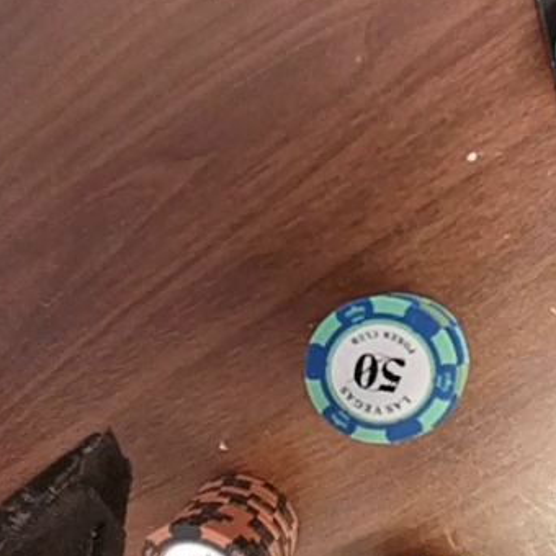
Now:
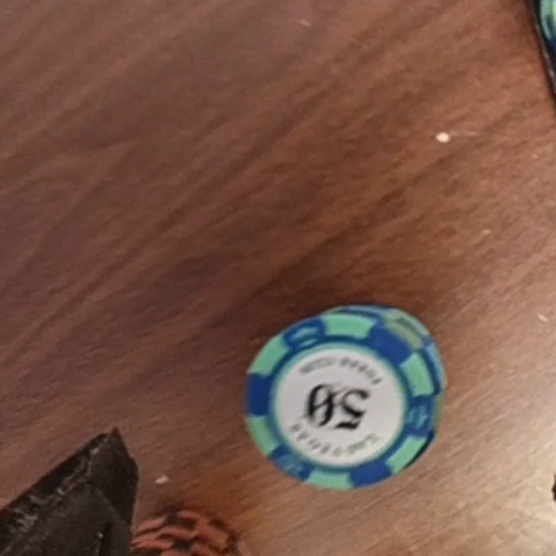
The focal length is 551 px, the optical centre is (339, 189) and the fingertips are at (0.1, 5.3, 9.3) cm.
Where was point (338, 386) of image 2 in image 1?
[381, 355]
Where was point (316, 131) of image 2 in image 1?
[366, 151]
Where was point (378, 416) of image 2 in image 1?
[411, 380]
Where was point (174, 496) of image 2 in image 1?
[232, 461]
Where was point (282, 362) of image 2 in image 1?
[336, 334]
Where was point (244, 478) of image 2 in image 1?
[295, 445]
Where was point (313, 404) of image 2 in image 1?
[360, 370]
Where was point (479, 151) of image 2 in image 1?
[502, 168]
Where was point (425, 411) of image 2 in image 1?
[450, 377]
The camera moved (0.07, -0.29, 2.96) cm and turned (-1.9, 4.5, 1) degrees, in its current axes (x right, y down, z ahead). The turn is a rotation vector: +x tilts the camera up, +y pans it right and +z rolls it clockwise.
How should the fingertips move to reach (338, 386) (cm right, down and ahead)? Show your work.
Same point in image 1: (381, 355)
Lens distortion: small
With the camera's turn undone = (381, 355) rotated by (1.9, -4.5, -1) degrees = (340, 334)
Shift in y = 334 − 386 = -52 px
Pixels from centre = 334 − 189 = 145 px
Depth = (focal length × move down − pixels from centre × move ahead) / shift = (551 × (-0.29) − 145 × 2.96) / (-52) = (-159.79 − 429.2) / (-52) = -588.99 / (-52) = 11.3 cm
Right of the camera ≈ 0.0 cm
Down from the camera ≈ 4.2 cm
Offset = (right, down, depth) − fingertips = (0.0, 4.2, 11.3) − (0.1, 5.3, 9.3) = (-0.1, -1.1, 2.0) cm
Is that point where the fingertips would close? no
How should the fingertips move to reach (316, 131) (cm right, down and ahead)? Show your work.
Same point in image 1: (366, 151)
Lens distortion: small
With the camera's turn undone = (366, 151) rotated by (1.9, -4.5, -1) degrees = (322, 133)
Shift in x = 322 − 316 = 6 px, too small to triangulate
Depth ≈ 14.7 cm
Right of the camera = (x − centre x) × depth / focal length = (316 − 339) × 14.7 / 551 = -0.6 cm
Down from the camera = (y − centre y) × depth / focal length = (131 − 189) × 14.7 / 551 = -1.5 cm
Offset = (right, down, depth) − fingertips = (-0.6, -1.5, 14.7) − (0.1, 5.3, 9.3) = (-0.7, -6.8, 5.4) cm
Is that point where the fingertips would close? no
